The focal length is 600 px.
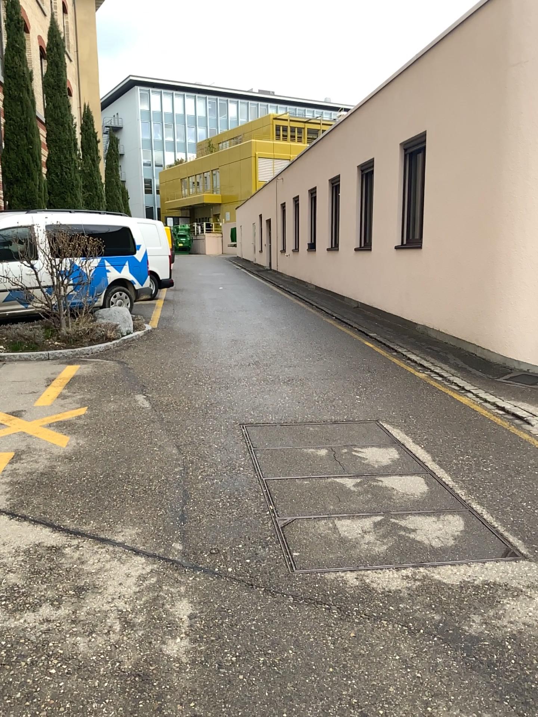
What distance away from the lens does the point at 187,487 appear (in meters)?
3.72

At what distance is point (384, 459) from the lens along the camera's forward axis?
425cm

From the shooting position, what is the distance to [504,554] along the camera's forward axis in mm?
3006

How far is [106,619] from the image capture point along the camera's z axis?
241 cm

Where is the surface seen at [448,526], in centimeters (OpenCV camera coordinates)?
(100, 97, 329)

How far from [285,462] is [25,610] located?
210 cm

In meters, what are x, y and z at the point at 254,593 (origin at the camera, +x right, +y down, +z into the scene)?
(-0.06, 1.07, 2.62)

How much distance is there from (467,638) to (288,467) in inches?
74.0

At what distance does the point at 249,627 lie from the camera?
7.82ft

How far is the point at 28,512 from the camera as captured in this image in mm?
3312

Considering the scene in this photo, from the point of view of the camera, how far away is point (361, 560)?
9.61 feet

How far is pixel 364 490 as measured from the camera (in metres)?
3.75

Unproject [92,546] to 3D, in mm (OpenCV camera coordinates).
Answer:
(-873, 974, 2973)

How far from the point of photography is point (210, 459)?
419 centimetres

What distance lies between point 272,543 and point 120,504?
3.15 ft

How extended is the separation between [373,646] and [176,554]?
1064 millimetres

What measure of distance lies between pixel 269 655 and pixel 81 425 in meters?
3.00
